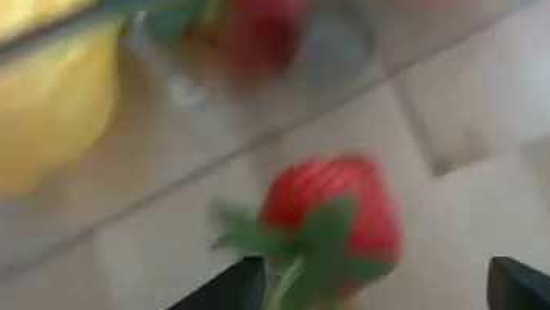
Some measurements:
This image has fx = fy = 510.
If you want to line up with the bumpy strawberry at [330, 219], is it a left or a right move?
left

